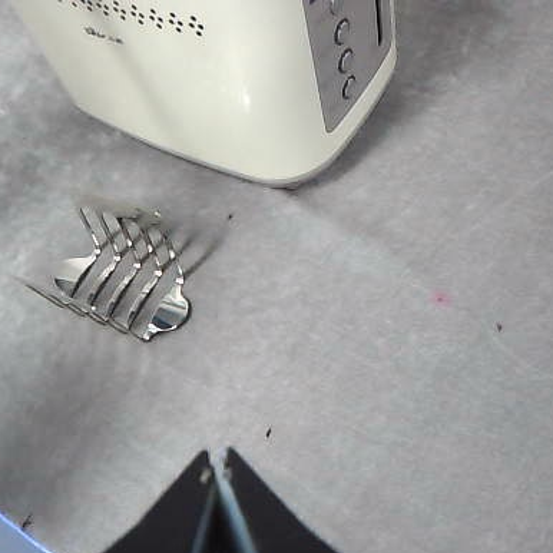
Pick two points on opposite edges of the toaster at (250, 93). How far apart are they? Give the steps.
Real size ≈ 23.1 cm
Endpoints: (68, 93), (381, 93)
Size in the image = 381 - 68 = 313 px
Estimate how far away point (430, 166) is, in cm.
43.1
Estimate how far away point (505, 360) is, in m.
0.365
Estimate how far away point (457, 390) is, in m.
0.365
